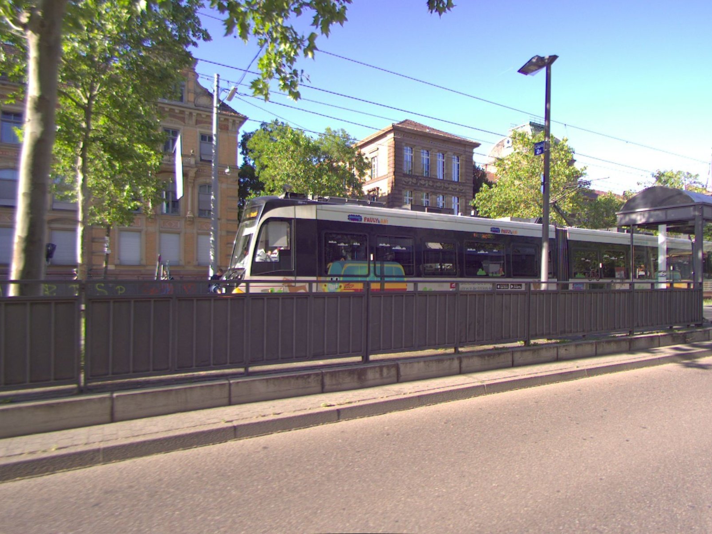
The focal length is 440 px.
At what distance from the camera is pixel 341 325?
510 centimetres

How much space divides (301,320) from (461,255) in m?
11.0

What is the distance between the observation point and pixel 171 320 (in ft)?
13.7

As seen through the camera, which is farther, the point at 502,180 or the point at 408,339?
the point at 502,180

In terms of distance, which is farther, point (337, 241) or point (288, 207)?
point (337, 241)

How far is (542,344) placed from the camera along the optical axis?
259 inches

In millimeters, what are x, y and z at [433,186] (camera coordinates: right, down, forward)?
(8487, -8474, 47829)

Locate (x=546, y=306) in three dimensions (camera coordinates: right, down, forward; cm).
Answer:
(300, 59, 683)

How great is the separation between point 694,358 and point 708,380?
1.57 metres

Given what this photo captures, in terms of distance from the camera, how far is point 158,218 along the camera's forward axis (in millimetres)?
34904

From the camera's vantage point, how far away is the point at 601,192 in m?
49.2

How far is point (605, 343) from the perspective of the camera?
291 inches

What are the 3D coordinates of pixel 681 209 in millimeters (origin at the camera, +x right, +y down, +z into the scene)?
(7234, -1224, 9594)

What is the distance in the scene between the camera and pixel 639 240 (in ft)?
67.5

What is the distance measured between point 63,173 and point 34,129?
20384 millimetres

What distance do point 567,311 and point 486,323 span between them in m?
1.87

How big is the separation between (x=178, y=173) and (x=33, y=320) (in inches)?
1173

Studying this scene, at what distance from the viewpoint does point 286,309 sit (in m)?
4.74

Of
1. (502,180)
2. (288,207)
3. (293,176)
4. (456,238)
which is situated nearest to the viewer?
(288,207)

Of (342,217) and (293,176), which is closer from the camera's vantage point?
(342,217)

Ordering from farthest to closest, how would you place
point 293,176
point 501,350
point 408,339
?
point 293,176 > point 501,350 > point 408,339

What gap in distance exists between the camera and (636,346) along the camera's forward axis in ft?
25.2

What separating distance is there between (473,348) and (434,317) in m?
0.77
